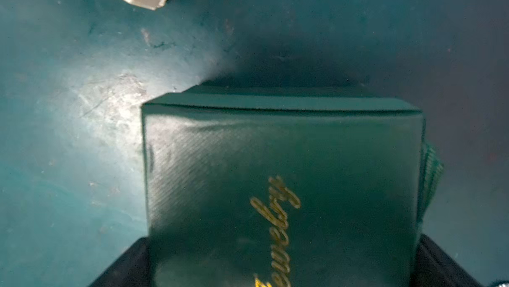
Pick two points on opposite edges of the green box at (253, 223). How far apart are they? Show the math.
True size ≈ 8.4 cm
Edge pixels: (148, 223), (419, 223)
Apparent size = 419 - 148 = 271 px
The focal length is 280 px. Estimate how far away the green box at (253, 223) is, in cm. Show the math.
Depth = focal length · true size / apparent size = 280 · 8.4 / 271 = 8.7 cm
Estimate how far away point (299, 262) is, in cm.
9.0
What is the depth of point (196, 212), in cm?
8.7
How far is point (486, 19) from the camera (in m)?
0.133
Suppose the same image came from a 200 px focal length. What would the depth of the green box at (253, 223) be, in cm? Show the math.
Depth = focal length · true size / apparent size = 200 · 8.4 / 271 = 6.2 cm
